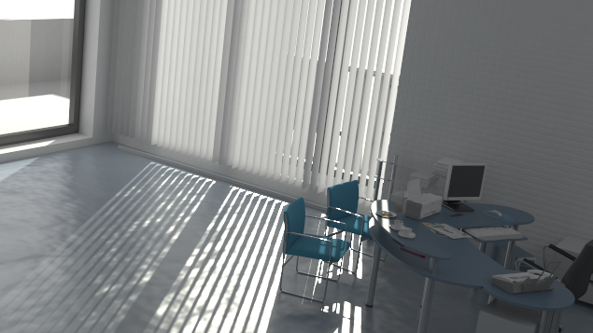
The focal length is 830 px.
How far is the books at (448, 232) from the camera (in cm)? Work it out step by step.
Endpoints: (423, 224), (468, 238)
True size ≈ 37.4 cm
Size in pixels = sqrt((468 - 423)^2 + (238 - 224)^2) = 47 px
Distance from the camera = focal length * true size / size in pixels = 830 * 37.4 / 47 = 660.5 cm
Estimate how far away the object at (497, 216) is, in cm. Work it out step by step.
Endpoints: (482, 211), (512, 220)
True size ≈ 27.1 cm
Size in pixels = sqrt((512 - 482)^2 + (220 - 211)^2) = 31 px
Distance from the camera = focal length * true size / size in pixels = 830 * 27.1 / 31 = 725.6 cm
